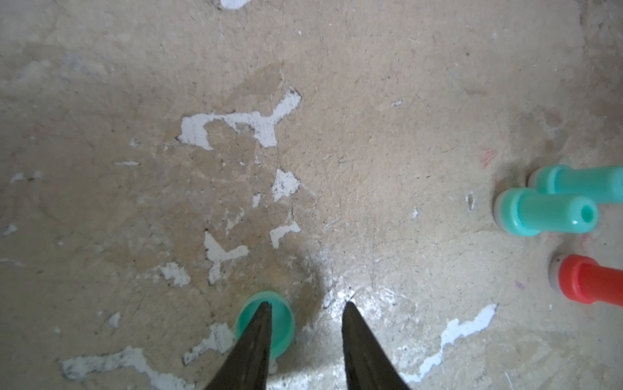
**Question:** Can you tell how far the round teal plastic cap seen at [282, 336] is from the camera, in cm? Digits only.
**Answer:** 10

